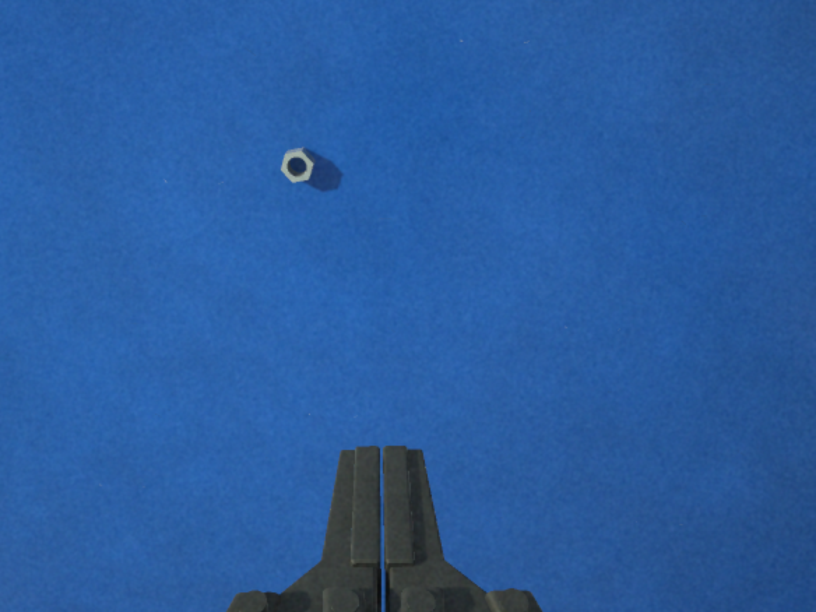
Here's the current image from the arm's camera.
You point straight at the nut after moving 5 centimetres to the left and 1 centimetre up.
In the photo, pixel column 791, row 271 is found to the right of the gripper.
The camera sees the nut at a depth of 33 centimetres.
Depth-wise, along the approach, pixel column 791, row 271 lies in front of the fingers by 21 centimetres.
